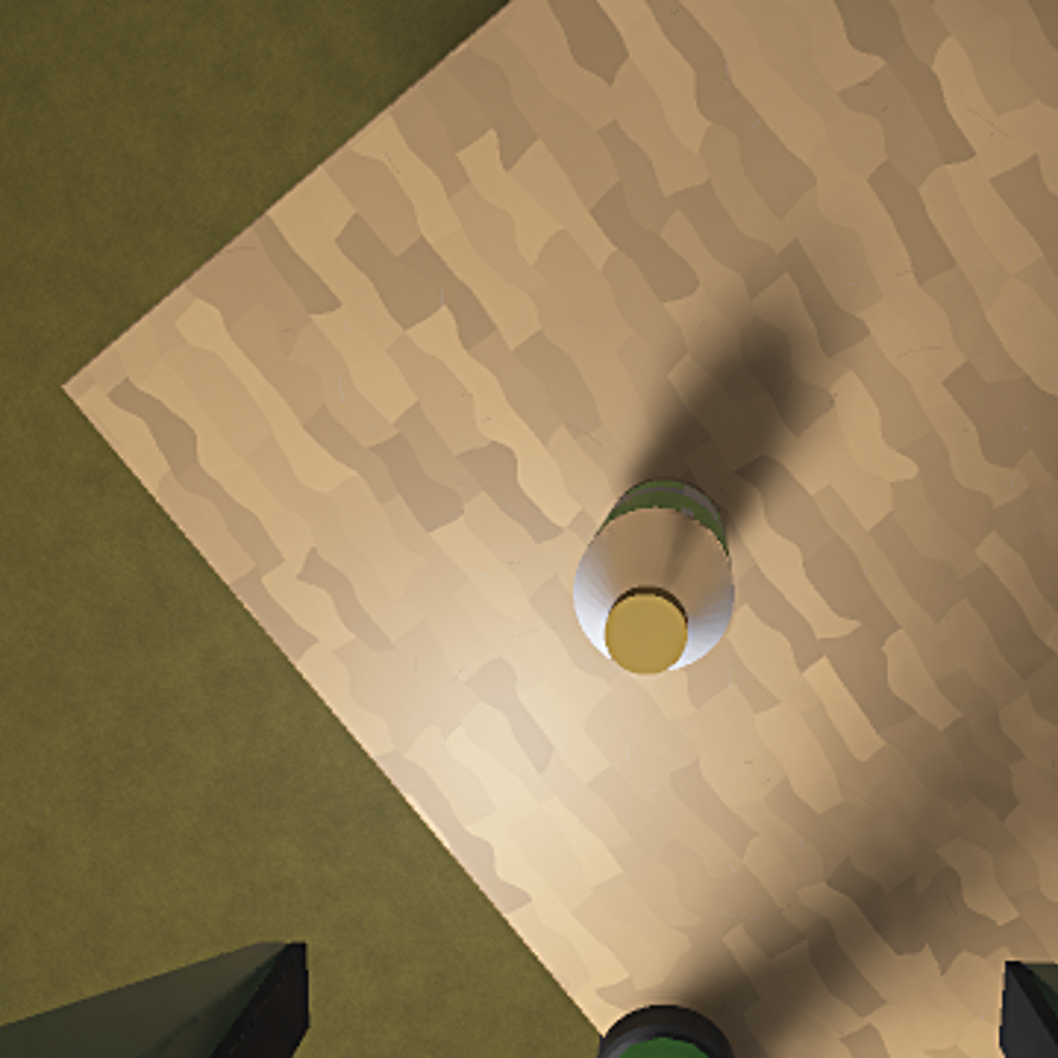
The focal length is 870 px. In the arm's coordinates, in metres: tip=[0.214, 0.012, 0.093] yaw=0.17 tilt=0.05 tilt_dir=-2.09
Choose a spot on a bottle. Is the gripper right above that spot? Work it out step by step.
Bottle: at (650, 565)
Where the gripper would land: (679, 627)
Offset right in the image ≈ -0.012 m
Offset up in the image ≈ 0.016 m
Image right, in the arm's axes = (cos(yaw), sin(yaw)) = (cos(0.17), sin(0.17)) = (0.986, 0.169)
Image up, in the arm's axes = (-sin(yaw), cos(yaw)) = (-0.169, 0.986)
Move = offset right * image right + offset up * image up = -0.012 * (0.986, 0.169) + 0.016 * (-0.169, 0.986) = (-0.015, 0.014) m
Goal = tip + move = (0.214, 0.012) + (-0.015, 0.014) = (0.199, 0.026) m
Length of the move = sqrt((-0.015)^2 + 0.014^2) = 0.021 m
Lined up (within 0.02 m)? 0.021 >= 0.02, so no
